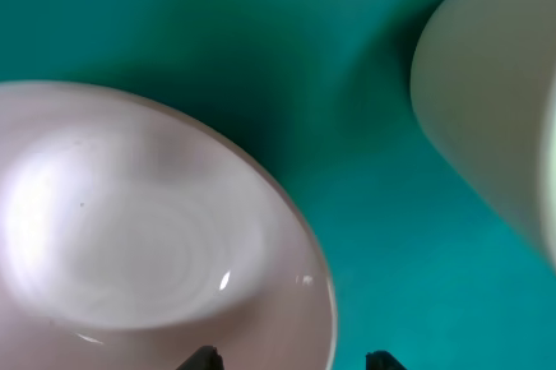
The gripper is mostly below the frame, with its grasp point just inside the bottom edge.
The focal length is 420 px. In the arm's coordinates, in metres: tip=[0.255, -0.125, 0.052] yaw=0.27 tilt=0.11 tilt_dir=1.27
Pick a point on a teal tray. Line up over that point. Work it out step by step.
Teal tray: pixel (278, 61)
Spot straight below the gripper: (285, 278)
Gap right in the picture ~ -0.002 m
Gap up in the picture ~ 0.066 m
Picture right, in the arm's axes = (cos(yaw), sin(yaw)) = (cos(0.27), sin(0.27)) = (0.964, 0.267)
Picture up, in the arm's axes = (-sin(yaw), cos(yaw)) = (-0.267, 0.964)
Move = gap right * picture right + gap up * picture up = -0.002 * (0.964, 0.267) + 0.066 * (-0.267, 0.964) = (-0.020, 0.063) m
New position = tip + move = (0.255, -0.125) + (-0.020, 0.063) = (0.235, -0.062) m
Distance to move = sqrt((-0.020)**2 + 0.063**2) = 0.066 m
Lined up before the move (within 0.02 m)? 0.066 >= 0.02, so no
